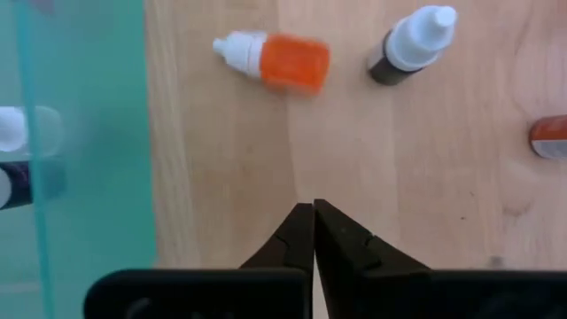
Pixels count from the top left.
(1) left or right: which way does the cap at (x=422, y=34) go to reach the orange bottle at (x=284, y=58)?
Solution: left
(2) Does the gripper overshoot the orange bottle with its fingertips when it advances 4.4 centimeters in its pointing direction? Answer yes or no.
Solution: yes
